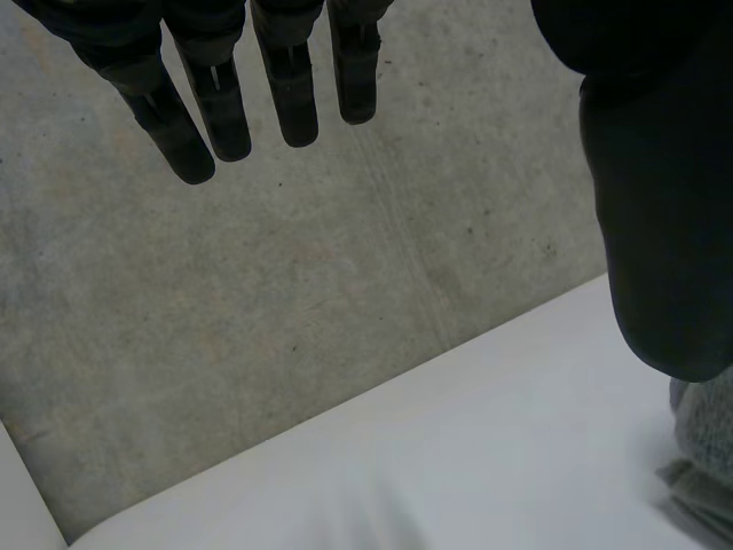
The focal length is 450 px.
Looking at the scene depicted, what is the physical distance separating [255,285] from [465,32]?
486 millimetres

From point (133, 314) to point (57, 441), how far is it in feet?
0.61

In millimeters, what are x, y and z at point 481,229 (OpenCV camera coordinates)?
(173, -74, 681)

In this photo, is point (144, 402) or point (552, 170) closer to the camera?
point (144, 402)

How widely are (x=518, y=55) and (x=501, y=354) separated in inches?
18.05

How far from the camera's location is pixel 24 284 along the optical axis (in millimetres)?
558

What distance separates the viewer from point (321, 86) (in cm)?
62.6

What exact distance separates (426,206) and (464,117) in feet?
0.49

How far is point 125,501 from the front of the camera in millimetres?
586

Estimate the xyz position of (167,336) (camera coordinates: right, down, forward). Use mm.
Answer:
(-265, 76, 593)

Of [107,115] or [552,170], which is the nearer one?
[107,115]

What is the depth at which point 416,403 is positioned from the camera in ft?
1.78

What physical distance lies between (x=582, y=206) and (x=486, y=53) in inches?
11.12

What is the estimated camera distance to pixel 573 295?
2.223 ft

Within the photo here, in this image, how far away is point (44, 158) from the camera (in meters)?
0.56

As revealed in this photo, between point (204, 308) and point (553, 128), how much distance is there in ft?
1.93

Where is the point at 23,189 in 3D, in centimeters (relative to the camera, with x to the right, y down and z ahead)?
(-42.9, -11.1, 55.5)

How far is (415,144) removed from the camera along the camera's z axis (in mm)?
656

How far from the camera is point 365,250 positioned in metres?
0.65

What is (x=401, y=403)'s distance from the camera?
1.832 feet
